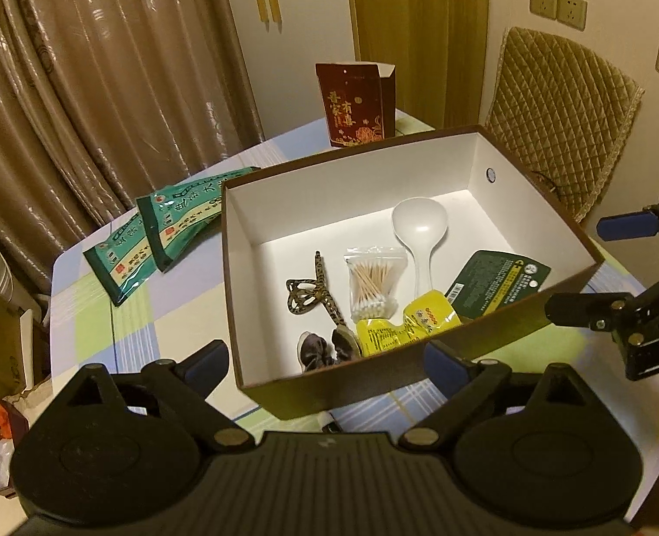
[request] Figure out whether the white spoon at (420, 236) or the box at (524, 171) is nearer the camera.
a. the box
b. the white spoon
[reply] a
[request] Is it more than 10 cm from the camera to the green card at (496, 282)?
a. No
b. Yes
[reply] b
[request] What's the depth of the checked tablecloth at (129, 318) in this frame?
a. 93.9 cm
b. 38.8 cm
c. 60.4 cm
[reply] b
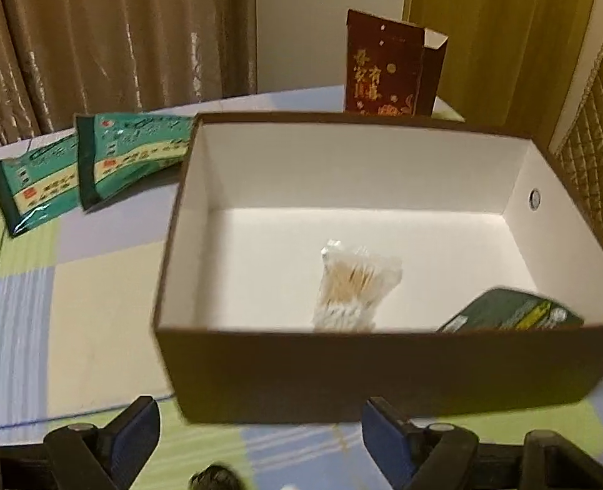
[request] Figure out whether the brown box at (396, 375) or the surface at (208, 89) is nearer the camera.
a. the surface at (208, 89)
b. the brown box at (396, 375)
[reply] b
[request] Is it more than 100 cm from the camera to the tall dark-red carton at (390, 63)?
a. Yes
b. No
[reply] b
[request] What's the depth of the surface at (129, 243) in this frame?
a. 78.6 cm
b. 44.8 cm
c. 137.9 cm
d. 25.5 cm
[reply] b
